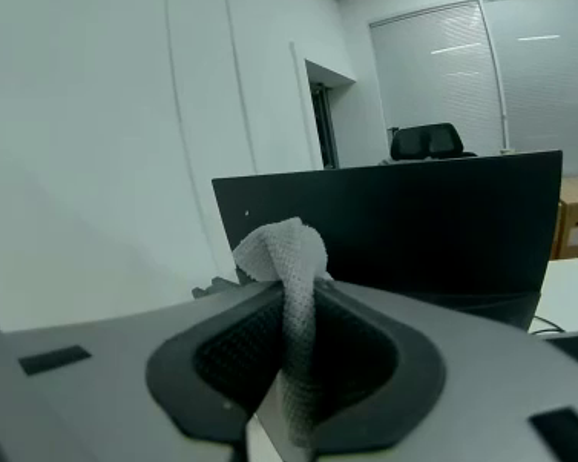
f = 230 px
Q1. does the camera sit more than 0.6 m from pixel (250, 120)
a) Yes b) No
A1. a

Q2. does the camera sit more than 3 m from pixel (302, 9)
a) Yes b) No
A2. b

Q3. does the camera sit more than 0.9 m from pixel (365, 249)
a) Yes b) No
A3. b

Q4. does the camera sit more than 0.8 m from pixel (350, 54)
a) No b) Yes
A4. b

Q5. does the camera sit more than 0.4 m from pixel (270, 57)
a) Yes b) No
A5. a

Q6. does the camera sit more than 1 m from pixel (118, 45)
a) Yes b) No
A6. b

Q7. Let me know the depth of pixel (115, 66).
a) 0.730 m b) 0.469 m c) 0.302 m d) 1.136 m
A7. b

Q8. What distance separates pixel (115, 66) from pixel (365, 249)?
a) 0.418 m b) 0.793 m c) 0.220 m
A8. b

